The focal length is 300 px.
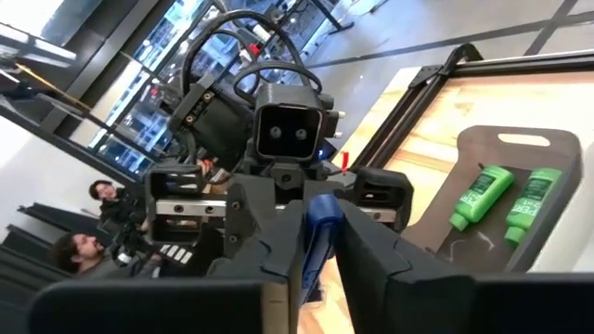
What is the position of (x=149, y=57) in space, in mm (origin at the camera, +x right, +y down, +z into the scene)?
(-1826, -1367, 3763)

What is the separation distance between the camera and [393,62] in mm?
2790

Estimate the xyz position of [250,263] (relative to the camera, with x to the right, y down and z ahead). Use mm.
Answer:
(-10, 21, 64)

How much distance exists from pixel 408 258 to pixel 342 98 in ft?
10.632

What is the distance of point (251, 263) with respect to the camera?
0.064 meters

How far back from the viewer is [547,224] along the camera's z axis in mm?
283

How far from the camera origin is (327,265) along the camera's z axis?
57.6 cm

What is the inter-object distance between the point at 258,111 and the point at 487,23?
8.281 ft

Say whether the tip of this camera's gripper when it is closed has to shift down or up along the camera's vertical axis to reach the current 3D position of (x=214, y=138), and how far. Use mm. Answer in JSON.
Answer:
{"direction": "up", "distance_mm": 43}

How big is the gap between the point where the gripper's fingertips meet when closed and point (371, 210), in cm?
12.0

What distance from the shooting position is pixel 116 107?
371.2cm

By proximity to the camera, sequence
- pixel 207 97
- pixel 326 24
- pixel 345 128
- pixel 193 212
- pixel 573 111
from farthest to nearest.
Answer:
pixel 326 24 > pixel 345 128 > pixel 573 111 > pixel 207 97 > pixel 193 212

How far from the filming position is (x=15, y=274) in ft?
8.306

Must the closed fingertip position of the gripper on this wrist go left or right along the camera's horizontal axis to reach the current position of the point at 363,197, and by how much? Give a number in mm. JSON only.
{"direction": "right", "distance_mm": 39}

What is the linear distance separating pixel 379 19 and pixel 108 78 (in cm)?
339.7

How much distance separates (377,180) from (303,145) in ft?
0.188

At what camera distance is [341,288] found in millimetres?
519

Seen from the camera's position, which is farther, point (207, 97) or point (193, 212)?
point (207, 97)

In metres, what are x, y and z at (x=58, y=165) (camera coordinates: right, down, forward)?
(-2.691, -0.009, 3.404)

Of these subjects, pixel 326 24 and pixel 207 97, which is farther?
pixel 326 24

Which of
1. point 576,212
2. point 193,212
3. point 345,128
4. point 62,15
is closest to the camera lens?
point 193,212

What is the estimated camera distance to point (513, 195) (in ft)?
1.262

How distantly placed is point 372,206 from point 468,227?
0.259 m

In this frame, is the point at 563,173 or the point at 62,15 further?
the point at 62,15

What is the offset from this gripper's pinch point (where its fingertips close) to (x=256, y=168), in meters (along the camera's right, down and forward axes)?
(-0.039, -0.017, 0.110)

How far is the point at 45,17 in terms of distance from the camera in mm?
3062
